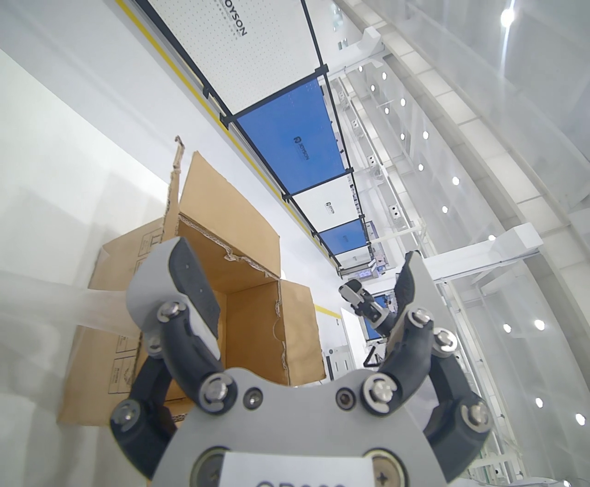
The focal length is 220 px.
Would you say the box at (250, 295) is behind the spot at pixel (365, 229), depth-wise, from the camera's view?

Nope.

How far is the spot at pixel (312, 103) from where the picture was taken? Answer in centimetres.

226.8 centimetres.

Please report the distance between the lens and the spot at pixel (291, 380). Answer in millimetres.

429 millimetres.

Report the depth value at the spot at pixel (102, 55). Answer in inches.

42.8 inches.

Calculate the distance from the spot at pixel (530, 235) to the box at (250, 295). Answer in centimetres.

783.4 centimetres.

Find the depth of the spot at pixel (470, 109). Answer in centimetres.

674.7 centimetres.

